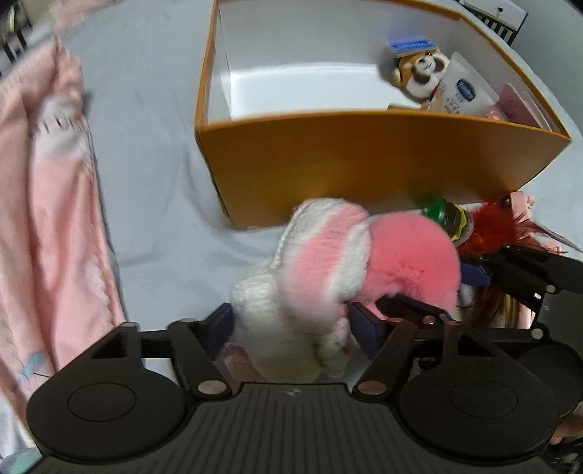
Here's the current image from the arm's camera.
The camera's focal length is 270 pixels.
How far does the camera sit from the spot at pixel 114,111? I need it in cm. 26.2 centimetres
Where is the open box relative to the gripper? The open box is beyond the black gripper, at the top of the view.
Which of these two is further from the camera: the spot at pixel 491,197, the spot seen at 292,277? the spot at pixel 491,197
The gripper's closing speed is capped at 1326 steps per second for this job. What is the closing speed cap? 1326 steps per second
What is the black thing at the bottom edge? The robot's gripper
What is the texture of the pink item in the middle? It looks soft and fuzzy, like plush fabric.
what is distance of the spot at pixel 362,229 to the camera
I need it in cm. 13.0 centimetres
